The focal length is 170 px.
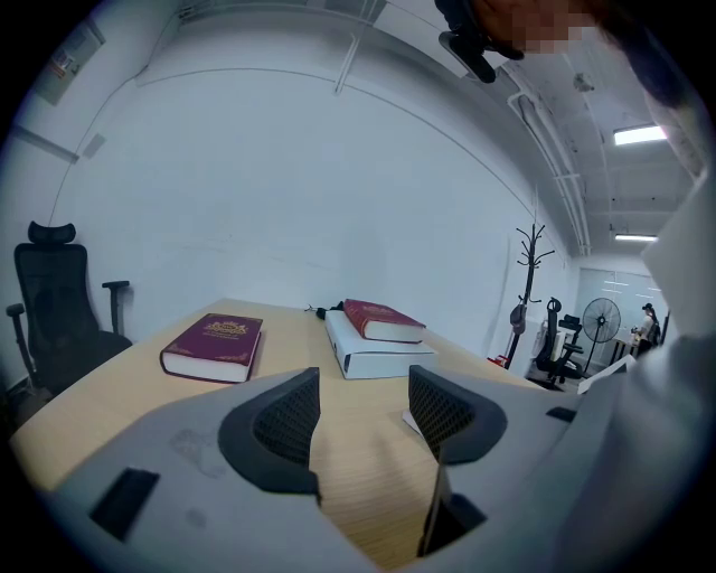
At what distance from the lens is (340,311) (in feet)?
1.949

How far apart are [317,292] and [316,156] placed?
0.669 m

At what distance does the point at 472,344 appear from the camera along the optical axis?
1.250 meters

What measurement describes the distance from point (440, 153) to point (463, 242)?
0.635 m

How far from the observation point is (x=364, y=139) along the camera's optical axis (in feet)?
2.442

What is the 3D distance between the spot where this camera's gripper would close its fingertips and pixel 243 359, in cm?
24.2

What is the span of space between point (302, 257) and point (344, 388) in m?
0.608

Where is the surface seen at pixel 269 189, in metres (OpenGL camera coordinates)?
(-0.415, 0.437, -0.645)

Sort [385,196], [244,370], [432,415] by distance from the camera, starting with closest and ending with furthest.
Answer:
[432,415] < [244,370] < [385,196]

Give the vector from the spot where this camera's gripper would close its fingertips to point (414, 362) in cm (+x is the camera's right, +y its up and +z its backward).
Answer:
(11.4, -12.0, -25.2)

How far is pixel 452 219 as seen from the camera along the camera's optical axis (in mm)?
1000

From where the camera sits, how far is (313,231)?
74.1 cm

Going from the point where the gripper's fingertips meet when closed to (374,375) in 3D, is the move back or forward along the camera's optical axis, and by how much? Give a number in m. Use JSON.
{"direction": "forward", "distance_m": 0.221}

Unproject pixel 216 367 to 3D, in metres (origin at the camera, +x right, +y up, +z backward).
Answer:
(-0.228, -0.127, -0.203)

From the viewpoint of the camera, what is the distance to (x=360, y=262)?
2.742ft

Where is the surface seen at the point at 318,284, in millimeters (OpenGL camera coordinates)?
(-203, 9, -783)

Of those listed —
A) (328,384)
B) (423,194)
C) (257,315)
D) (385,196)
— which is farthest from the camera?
(423,194)

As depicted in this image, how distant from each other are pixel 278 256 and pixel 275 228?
12.6 centimetres

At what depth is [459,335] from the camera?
45.89 inches

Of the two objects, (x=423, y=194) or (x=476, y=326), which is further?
(x=476, y=326)

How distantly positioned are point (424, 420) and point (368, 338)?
0.313 meters

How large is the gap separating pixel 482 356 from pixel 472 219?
1239 millimetres

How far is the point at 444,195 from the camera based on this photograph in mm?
956

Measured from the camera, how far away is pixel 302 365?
330mm

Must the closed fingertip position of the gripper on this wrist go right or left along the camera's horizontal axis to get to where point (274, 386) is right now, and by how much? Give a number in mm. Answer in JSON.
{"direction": "left", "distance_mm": 46}

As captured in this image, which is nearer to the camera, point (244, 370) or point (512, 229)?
point (244, 370)
